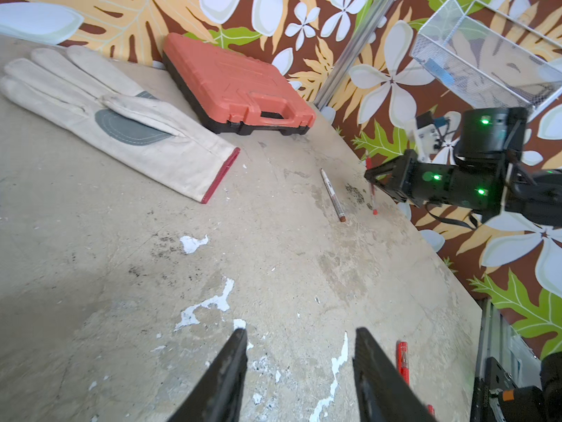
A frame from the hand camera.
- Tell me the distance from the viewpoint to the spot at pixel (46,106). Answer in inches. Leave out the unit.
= 10.4
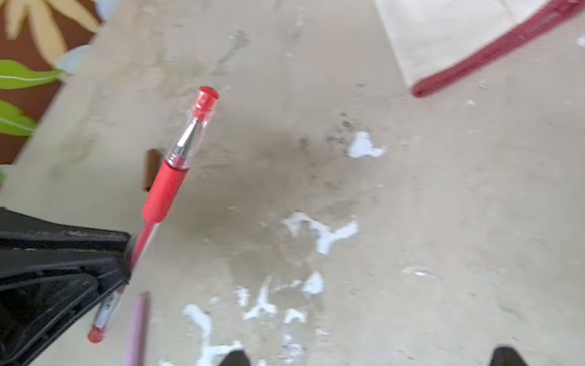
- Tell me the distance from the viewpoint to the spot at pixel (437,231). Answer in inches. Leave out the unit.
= 10.8
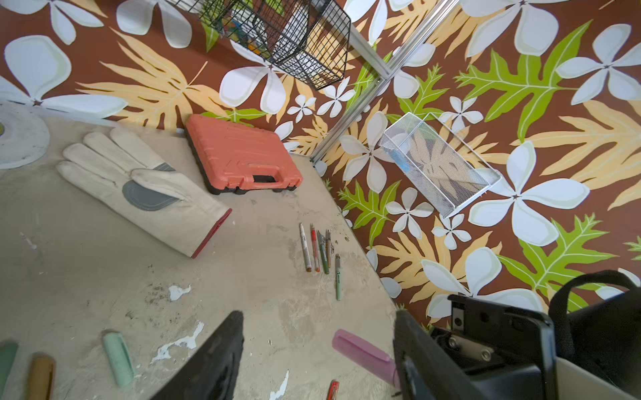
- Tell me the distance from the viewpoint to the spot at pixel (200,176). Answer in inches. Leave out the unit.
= 19.2
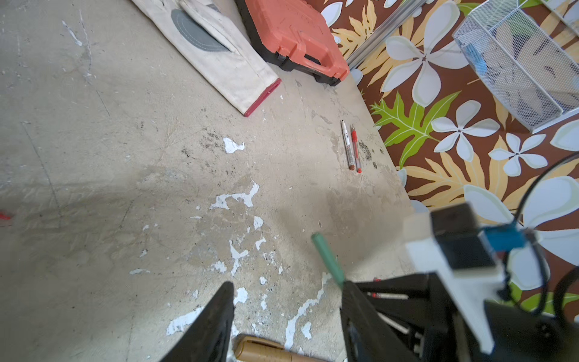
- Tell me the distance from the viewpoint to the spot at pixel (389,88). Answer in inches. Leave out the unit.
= 27.2
